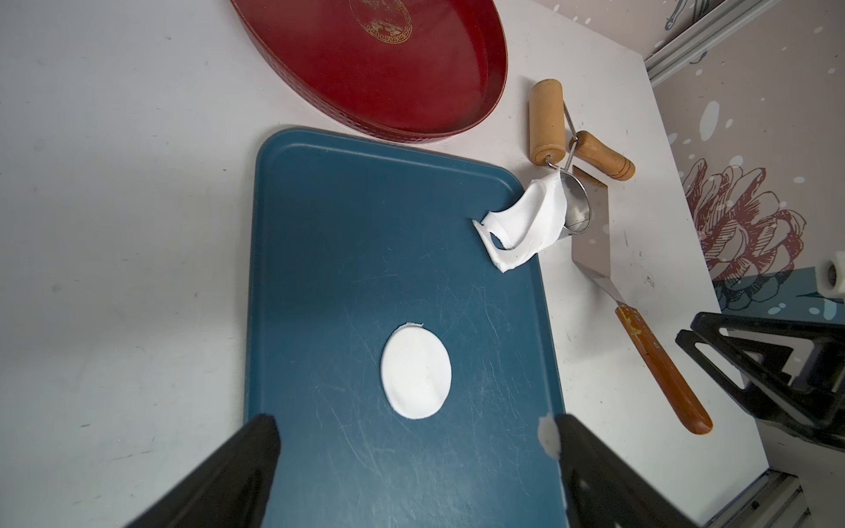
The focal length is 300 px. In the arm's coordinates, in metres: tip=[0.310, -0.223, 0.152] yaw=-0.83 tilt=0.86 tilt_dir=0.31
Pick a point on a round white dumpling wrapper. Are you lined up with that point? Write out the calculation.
Round white dumpling wrapper: pixel (415, 356)
Going straight down, the gripper lands at: (334, 386)
Gap right in the image ≈ 0.061 m
Gap up in the image ≈ 0.018 m
Image right, in the arm's axes = (cos(yaw), sin(yaw)) = (cos(-0.83), sin(-0.83)) = (0.675, -0.738)
Image up, in the arm's axes = (-sin(yaw), cos(yaw)) = (0.738, 0.675)
Move = gap right × image right + gap up × image up = 0.061 × (0.675, -0.738) + 0.018 × (0.738, 0.675) = (0.054, -0.033) m
Goal = tip + move = (0.310, -0.223) + (0.054, -0.033) = (0.364, -0.256) m
Distance to move = √(0.054² + (-0.033)²) = 0.063 m
Lined up (within 0.02 m)? 0.063 ≥ 0.02, so no
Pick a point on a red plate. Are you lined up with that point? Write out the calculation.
Red plate: pixel (400, 67)
Going straight down, the gripper lands at: (334, 386)
Gap right in the image ≈ 0.046 m
Gap up in the image ≈ 0.290 m
Image right, in the arm's axes = (cos(yaw), sin(yaw)) = (cos(-0.83), sin(-0.83)) = (0.675, -0.738)
Image up, in the arm's axes = (-sin(yaw), cos(yaw)) = (0.738, 0.675)
Move = gap right × image right + gap up × image up = 0.046 × (0.675, -0.738) + 0.290 × (0.738, 0.675) = (0.245, 0.162) m
Goal = tip + move = (0.310, -0.223) + (0.245, 0.162) = (0.555, -0.061) m
Distance to move = √(0.245² + 0.162²) = 0.294 m
Lined up (within 0.02 m)? 0.294 ≥ 0.02, so no
